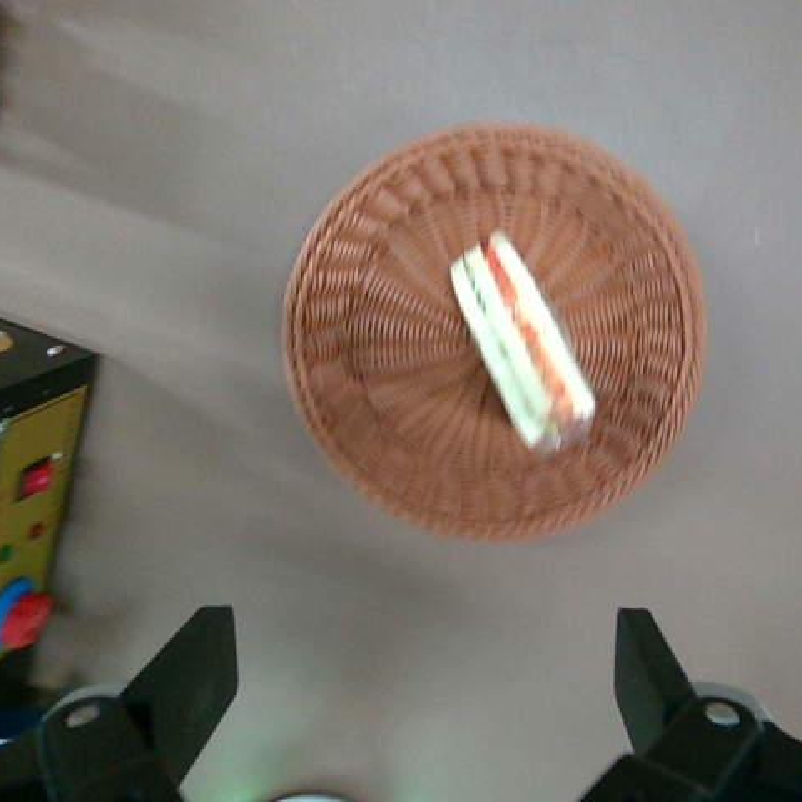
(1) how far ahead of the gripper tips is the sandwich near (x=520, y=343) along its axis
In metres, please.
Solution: 0.257 m from the fingertips.
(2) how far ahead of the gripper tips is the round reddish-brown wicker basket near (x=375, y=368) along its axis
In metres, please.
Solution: 0.341 m from the fingertips.
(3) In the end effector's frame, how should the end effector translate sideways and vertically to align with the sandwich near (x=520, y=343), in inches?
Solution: It's 1.6 in right and 2.1 in up.
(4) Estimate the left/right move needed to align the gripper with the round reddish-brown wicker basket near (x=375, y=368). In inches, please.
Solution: 2.6 in left, approximately.
